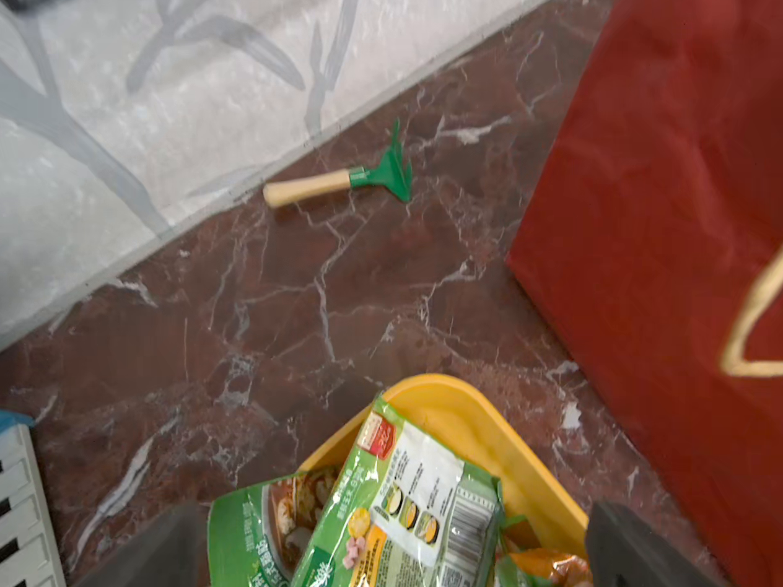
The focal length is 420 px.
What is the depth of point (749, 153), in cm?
14.9
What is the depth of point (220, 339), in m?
0.386
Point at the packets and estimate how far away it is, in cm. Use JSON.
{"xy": [380, 563], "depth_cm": 25.1}
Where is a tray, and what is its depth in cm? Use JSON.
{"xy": [450, 403], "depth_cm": 30.7}
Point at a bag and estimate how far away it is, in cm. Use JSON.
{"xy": [700, 241], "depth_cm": 17.9}
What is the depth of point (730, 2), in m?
0.143
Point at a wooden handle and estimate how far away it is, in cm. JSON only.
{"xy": [340, 181], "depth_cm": 43.1}
